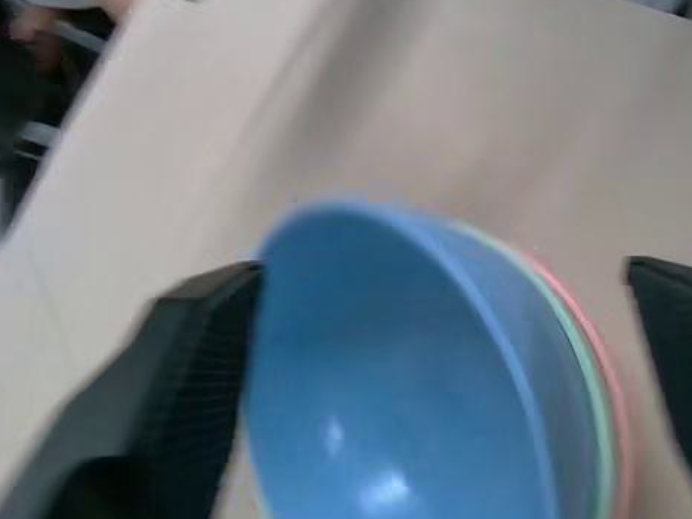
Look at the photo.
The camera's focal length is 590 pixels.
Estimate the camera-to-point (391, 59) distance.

335 millimetres

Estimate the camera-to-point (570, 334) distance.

157 millimetres

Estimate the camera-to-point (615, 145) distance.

235 millimetres

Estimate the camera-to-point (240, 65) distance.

436 millimetres

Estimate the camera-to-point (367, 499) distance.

218 millimetres

